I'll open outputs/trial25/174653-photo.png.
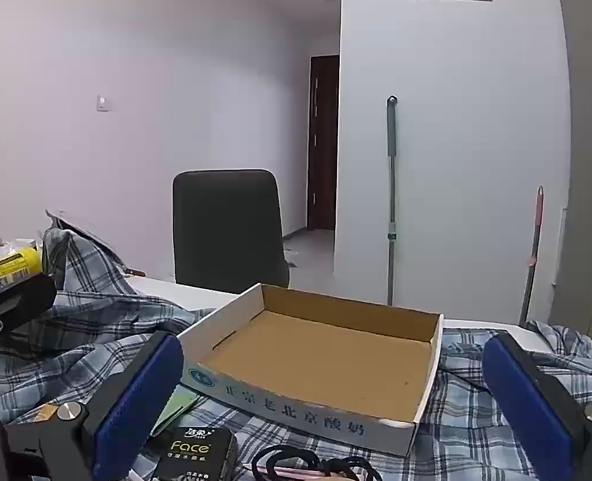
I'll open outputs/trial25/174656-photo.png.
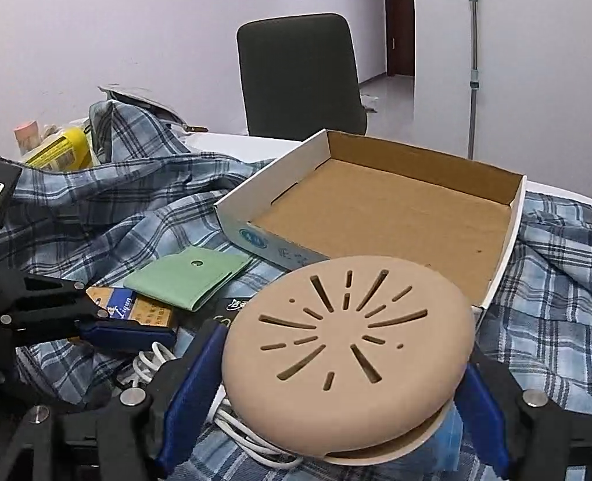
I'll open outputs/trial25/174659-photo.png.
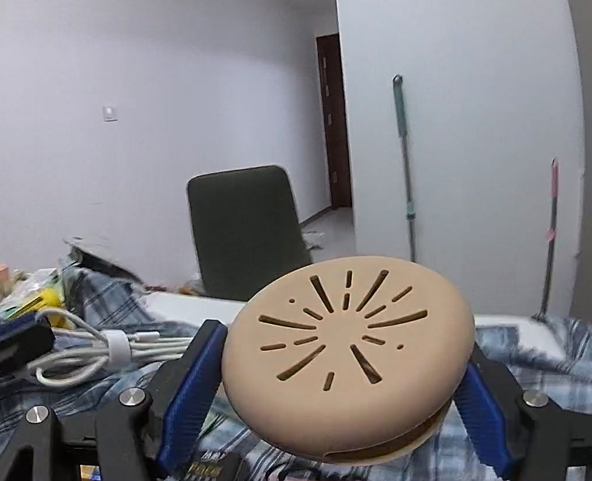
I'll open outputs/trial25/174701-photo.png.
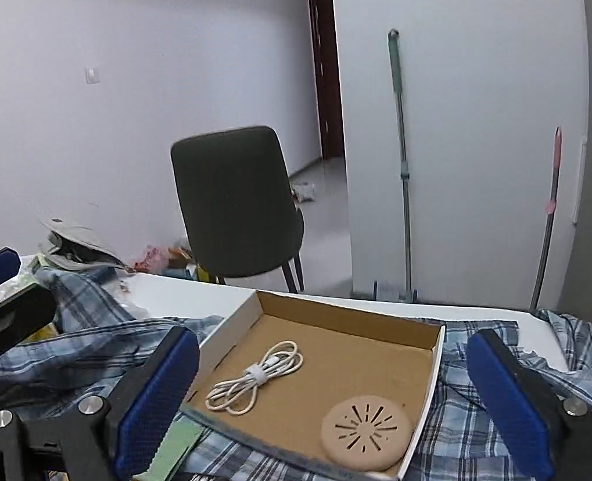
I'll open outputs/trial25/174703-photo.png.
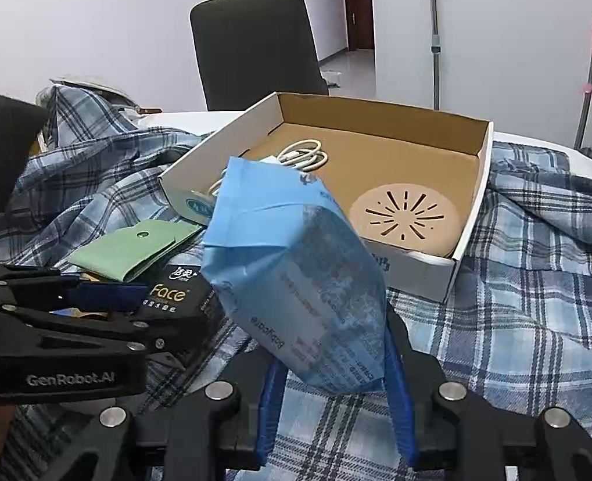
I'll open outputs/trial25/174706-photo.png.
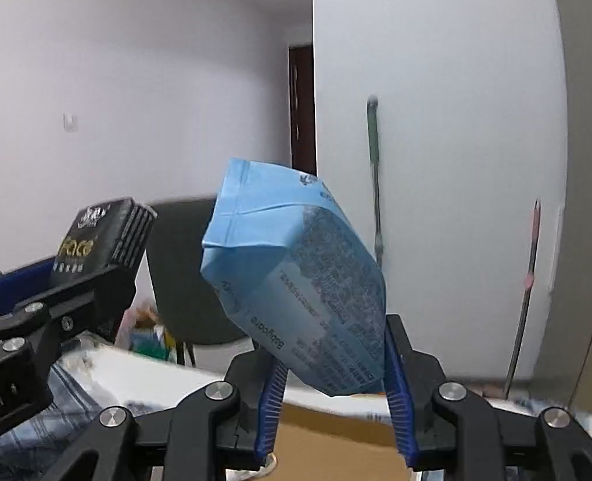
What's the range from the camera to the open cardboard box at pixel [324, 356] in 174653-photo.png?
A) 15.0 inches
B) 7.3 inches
A)
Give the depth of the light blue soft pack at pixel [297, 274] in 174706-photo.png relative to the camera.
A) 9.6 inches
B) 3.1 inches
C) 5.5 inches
B)
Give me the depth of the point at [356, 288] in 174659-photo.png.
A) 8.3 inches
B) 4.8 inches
B)
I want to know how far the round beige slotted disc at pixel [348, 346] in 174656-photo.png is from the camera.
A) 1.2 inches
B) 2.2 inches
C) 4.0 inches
C)
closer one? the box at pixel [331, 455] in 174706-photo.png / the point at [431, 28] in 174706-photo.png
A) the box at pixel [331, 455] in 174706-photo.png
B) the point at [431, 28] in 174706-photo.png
A)
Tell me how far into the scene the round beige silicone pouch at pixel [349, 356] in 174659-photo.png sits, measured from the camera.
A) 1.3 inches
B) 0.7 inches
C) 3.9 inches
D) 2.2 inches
C)
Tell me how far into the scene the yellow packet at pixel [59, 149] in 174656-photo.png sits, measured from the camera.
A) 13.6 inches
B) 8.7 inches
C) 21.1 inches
A)
